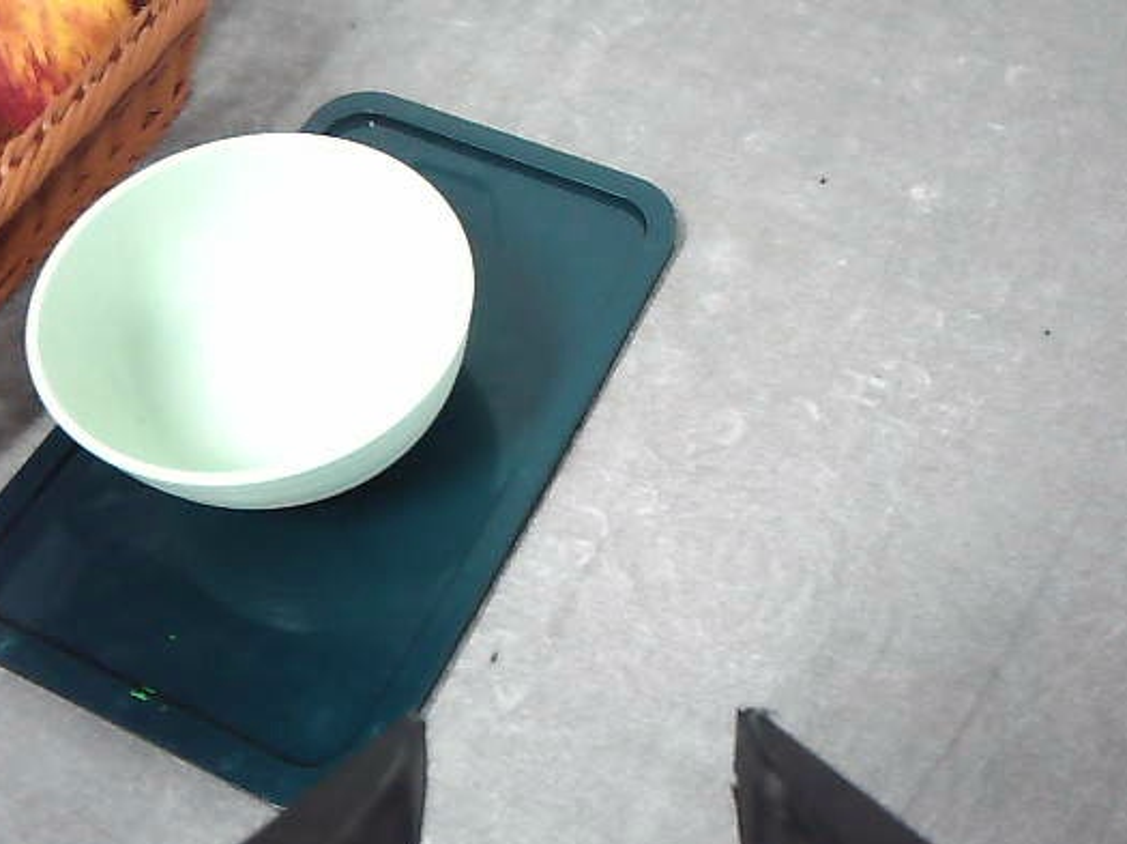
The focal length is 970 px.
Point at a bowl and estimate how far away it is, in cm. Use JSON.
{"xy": [254, 312], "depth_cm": 34.3}
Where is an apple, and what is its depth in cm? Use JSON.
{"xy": [20, 41], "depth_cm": 34.5}
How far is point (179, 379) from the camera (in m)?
0.328
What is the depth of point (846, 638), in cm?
31.3
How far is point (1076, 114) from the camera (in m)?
0.418
